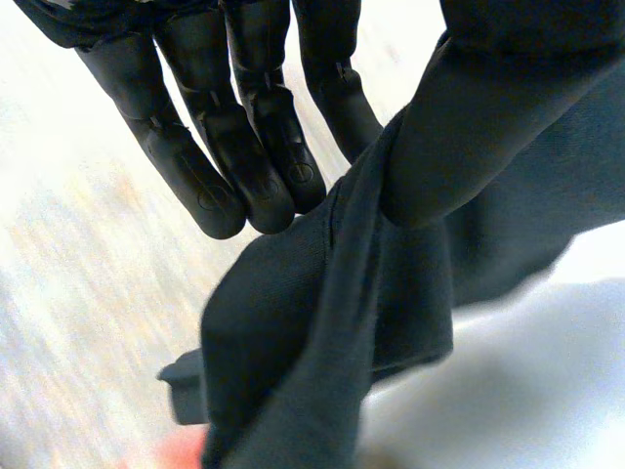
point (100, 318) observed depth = 503 millimeters
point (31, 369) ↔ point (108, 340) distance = 99 millimeters
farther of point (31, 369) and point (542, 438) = Point (31, 369)
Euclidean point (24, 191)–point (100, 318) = 183 millimeters
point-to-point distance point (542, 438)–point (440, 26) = 602 millimeters
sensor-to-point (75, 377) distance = 504 millimeters
